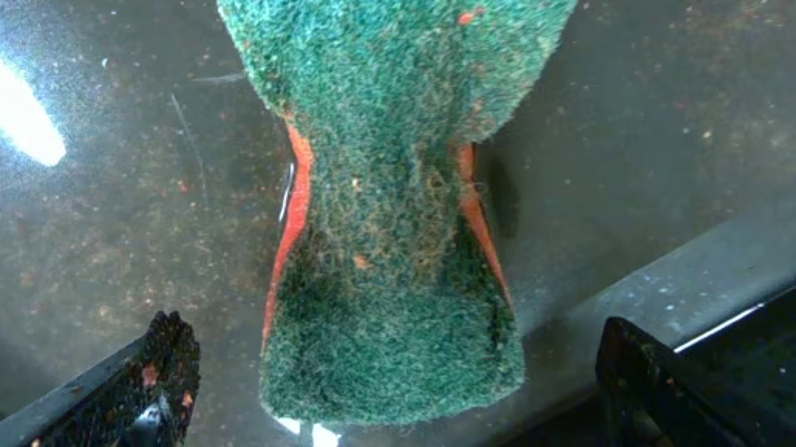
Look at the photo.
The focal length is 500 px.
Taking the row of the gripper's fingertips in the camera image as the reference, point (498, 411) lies below it.
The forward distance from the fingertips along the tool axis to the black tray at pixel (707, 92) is 4.0cm.
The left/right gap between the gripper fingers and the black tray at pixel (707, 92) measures 7.2cm right.
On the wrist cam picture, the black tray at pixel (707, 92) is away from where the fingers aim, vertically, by 3.8cm up.
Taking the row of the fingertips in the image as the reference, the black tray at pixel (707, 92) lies above it.
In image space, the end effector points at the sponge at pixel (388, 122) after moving up.
